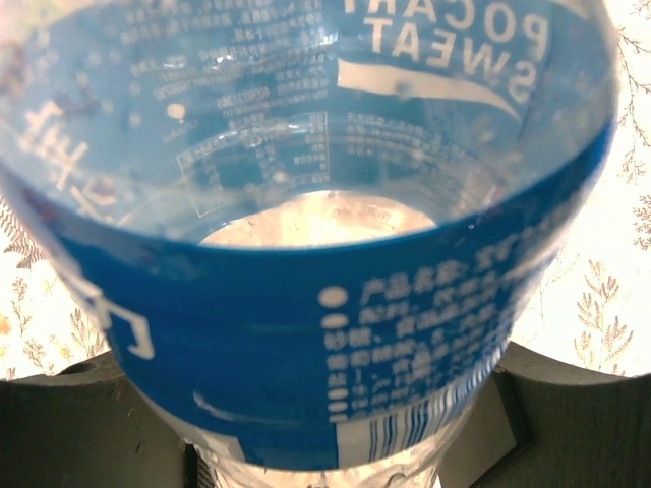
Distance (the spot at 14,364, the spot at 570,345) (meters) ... 0.472
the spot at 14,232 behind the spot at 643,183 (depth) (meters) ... 0.101
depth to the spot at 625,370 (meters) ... 0.267
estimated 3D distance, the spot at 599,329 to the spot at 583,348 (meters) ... 0.016
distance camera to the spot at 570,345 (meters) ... 0.272
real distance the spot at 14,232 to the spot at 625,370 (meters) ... 0.498
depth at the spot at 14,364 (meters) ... 0.371
